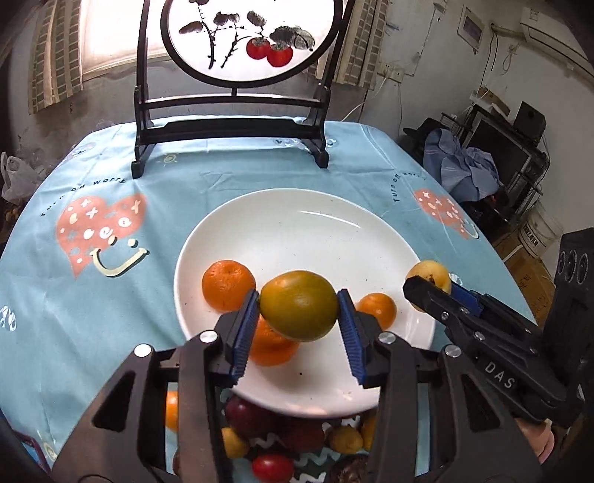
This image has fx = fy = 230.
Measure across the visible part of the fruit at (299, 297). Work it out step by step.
Physical span ~ 3.9 cm
Endpoints: (299, 270), (299, 341)
Apparent span = 341 - 270 = 71 px
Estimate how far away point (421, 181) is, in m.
0.446
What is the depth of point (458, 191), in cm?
83.0
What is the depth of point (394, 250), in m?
0.265
